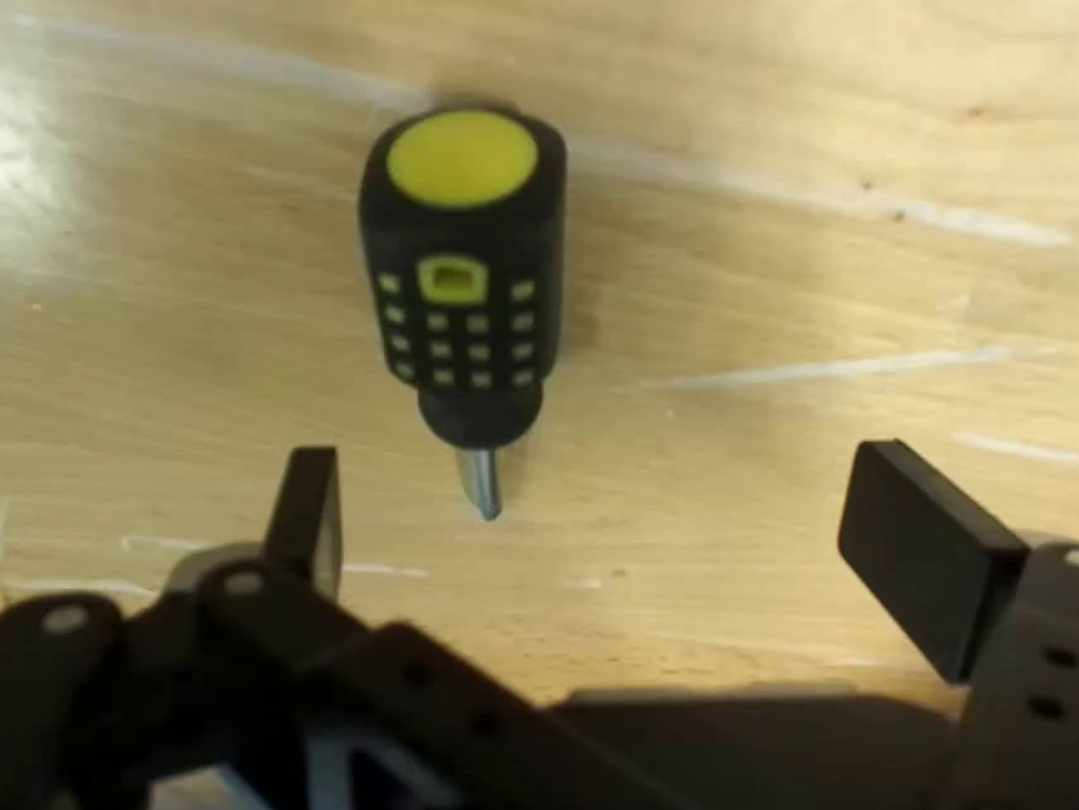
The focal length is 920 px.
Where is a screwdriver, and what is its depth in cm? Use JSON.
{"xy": [462, 186], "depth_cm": 13.5}
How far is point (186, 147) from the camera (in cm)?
16.4
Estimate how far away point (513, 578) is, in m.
0.25
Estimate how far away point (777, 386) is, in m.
0.20
